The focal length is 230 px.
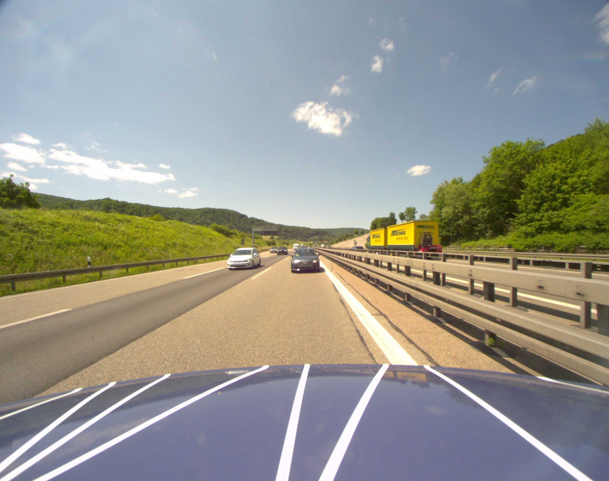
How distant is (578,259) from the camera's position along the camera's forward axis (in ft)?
53.5

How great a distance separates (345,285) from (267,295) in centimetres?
319

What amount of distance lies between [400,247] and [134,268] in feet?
84.5

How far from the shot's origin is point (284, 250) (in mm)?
44256

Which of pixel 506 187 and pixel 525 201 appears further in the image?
pixel 506 187

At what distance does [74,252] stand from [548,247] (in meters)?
39.2

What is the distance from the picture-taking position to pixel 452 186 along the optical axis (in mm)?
34721

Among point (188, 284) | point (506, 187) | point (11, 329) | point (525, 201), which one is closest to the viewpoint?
point (11, 329)

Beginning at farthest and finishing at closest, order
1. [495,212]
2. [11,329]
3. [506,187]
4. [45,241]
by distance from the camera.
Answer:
[506,187]
[495,212]
[45,241]
[11,329]

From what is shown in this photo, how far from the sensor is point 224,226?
69.9 m

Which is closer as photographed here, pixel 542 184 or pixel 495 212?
pixel 542 184

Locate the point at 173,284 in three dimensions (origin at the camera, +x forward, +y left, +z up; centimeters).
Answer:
(1155, 648, -218)

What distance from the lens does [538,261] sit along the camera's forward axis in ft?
61.4

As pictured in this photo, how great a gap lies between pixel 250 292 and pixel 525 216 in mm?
35727

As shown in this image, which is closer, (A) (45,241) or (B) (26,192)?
(A) (45,241)

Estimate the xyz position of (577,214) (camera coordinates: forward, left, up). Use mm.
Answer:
(20016, -23687, 2216)

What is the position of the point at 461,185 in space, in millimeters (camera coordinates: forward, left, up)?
(33472, -22453, 7858)

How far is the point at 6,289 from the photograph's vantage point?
9.54 metres

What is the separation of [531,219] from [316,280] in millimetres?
26217

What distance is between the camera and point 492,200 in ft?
99.8

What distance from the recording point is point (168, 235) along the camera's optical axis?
3109 centimetres

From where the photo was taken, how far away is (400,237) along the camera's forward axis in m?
27.4

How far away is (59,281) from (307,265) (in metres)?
12.4
